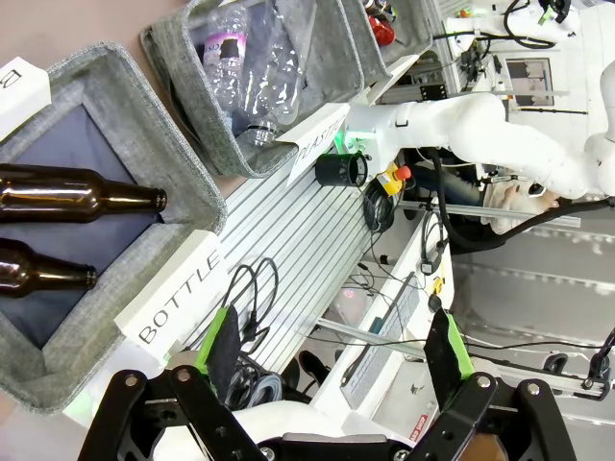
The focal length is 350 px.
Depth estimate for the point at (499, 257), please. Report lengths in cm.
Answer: It's about 283.2 centimeters away.
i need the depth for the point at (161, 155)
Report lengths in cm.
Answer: About 33.3 centimeters.
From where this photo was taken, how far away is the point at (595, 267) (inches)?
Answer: 84.3 inches or so.
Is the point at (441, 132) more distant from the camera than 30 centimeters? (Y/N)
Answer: Y
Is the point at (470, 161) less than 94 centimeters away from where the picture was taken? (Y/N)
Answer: Y
